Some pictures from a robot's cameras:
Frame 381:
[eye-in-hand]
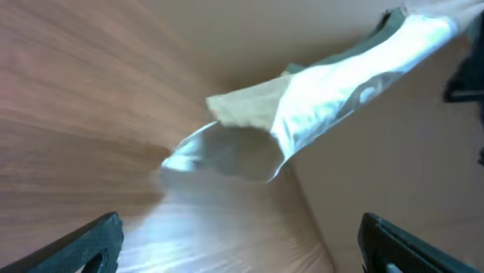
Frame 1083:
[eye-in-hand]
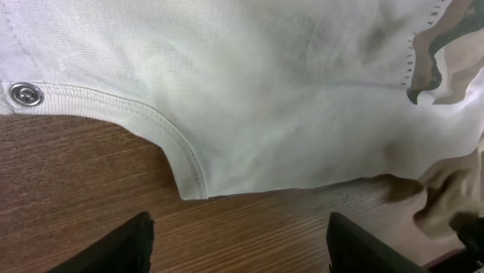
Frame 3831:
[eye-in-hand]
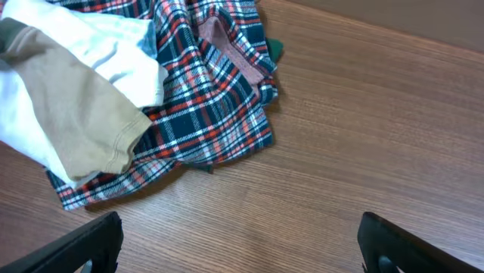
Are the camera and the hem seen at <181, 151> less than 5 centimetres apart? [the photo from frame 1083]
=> nope
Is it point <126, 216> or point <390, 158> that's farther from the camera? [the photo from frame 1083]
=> point <390, 158>
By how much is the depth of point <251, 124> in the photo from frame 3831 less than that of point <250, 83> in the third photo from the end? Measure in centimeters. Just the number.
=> 65.4
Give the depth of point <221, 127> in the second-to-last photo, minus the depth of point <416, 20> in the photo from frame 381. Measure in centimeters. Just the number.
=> -10.9
